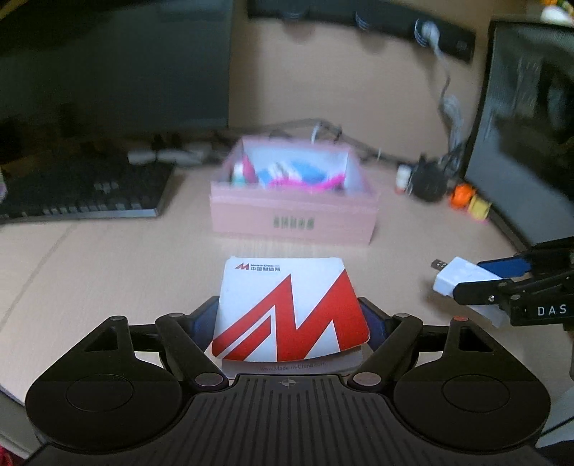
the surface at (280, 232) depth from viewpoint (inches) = 13
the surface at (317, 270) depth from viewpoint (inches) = 6
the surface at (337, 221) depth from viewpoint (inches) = 12
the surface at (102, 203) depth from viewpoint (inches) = 13
